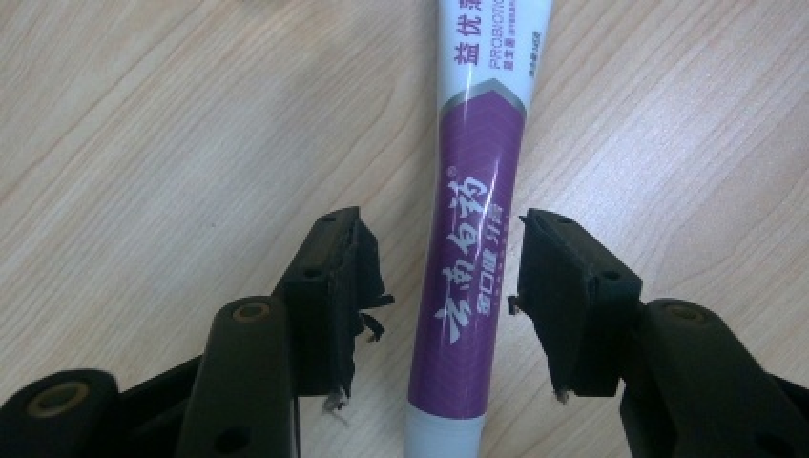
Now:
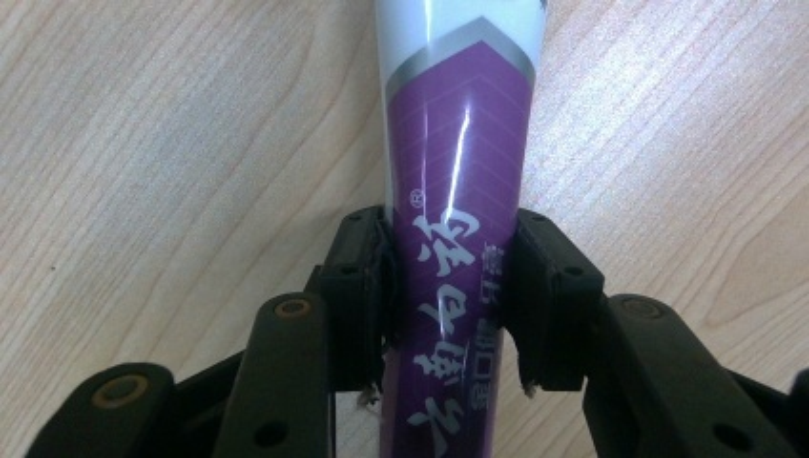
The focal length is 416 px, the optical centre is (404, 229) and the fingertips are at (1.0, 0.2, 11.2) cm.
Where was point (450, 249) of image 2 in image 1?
[468, 202]
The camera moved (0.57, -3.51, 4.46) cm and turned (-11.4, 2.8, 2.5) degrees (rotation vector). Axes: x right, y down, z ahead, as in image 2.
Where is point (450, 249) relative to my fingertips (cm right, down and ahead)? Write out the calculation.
Match in image 1: (468, 202)
Lens distortion: small
With the camera's turn undone = (468, 202) rotated by (11.4, -2.8, -2.5) degrees = (446, 115)
Parallax in y = 115 - 249 = -134 px
Pixels from centre = 115 - 229 = -114 px
Depth = (focal length × move down - pixels from centre × move ahead) / parallax = (416 × (-3.51) - (-114) × 4.46) / (-134) = (-1460.16 - (-508.44)) / (-134) = -951.72 / (-134) = 7.1 cm
Right of the camera = (x - centre x) × depth / focal length = (450 - 404) × 7.1 / 416 = 0.8 cm
Down from the camera = (y - centre y) × depth / focal length = (249 - 229) × 7.1 / 416 = 0.3 cm
From the fingertips = (right, down, depth) - fingertips = (0.8, 0.3, 7.1) - (1.0, 0.2, 11.2) = (-0.2, 0.1, -4.1) cm
Between the fingers? maybe
